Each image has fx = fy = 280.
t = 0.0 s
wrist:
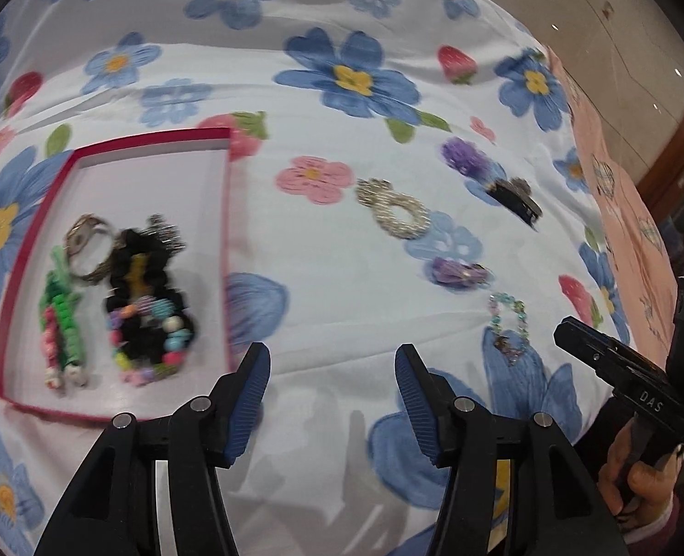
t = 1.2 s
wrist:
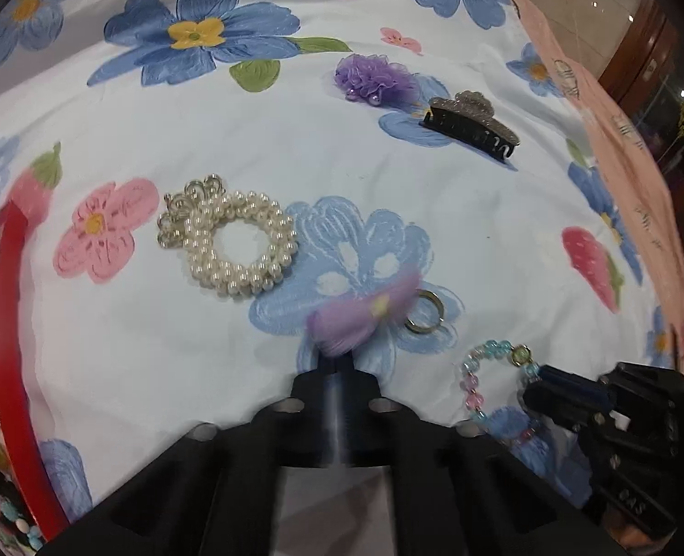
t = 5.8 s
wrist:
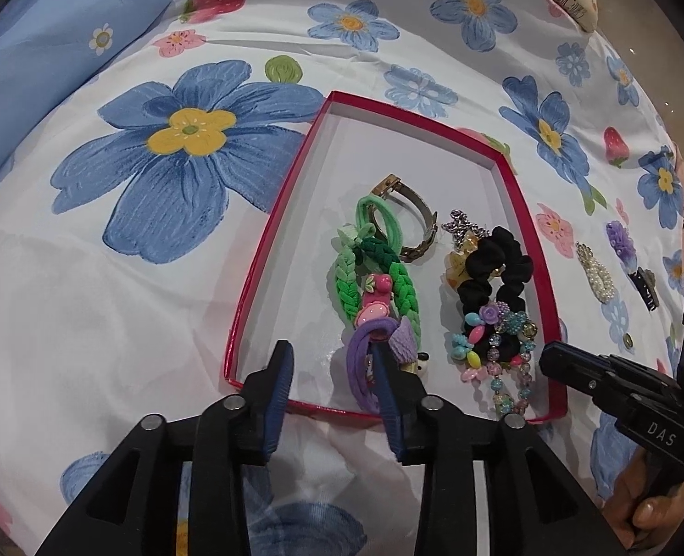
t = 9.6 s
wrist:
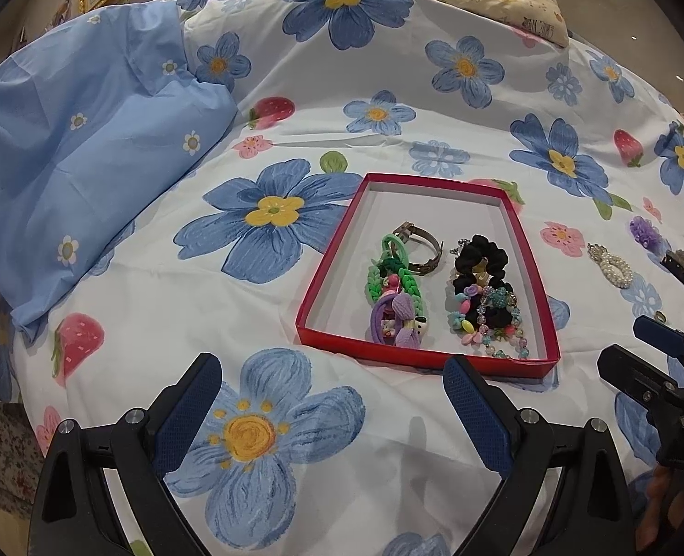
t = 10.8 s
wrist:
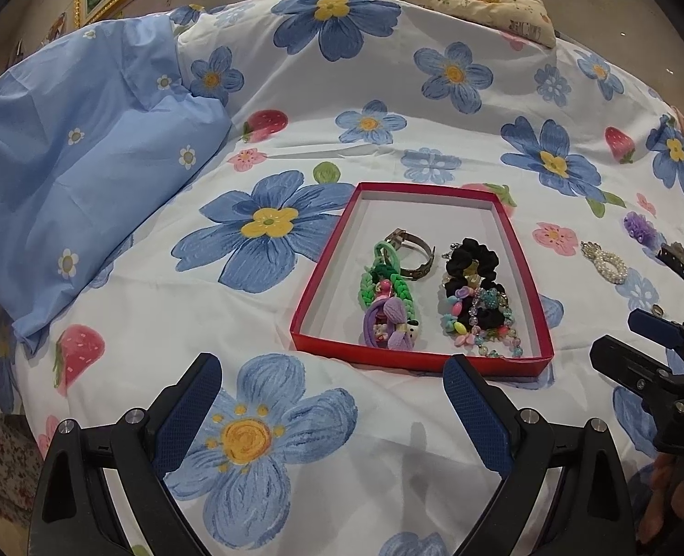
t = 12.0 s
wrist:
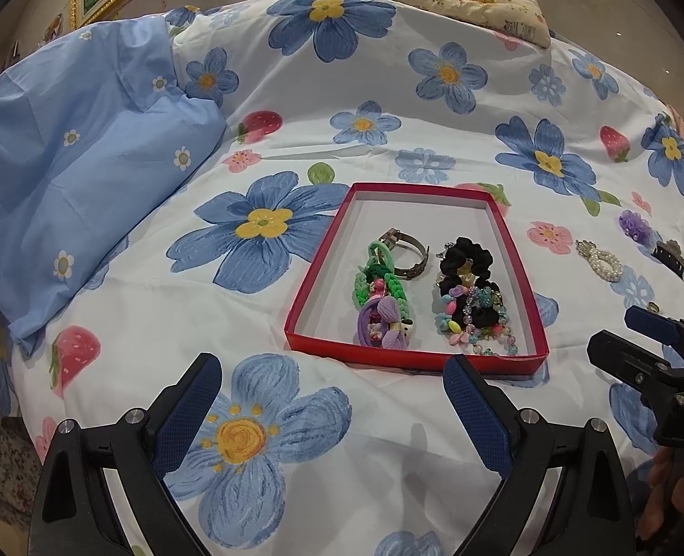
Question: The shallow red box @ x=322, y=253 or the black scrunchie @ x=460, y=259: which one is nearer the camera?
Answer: The black scrunchie.

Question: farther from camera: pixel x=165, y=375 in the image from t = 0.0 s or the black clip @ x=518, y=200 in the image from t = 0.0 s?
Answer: The black clip @ x=518, y=200 in the image from t = 0.0 s.

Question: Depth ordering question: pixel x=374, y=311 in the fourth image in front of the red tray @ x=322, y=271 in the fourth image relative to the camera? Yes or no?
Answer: Yes.

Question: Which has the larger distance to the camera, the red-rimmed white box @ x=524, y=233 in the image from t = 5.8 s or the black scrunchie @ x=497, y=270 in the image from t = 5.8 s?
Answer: The red-rimmed white box.

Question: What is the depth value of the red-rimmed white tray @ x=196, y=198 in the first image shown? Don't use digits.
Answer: Twenty-three centimetres.

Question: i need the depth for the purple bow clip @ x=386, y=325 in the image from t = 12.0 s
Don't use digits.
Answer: Twenty-two centimetres.

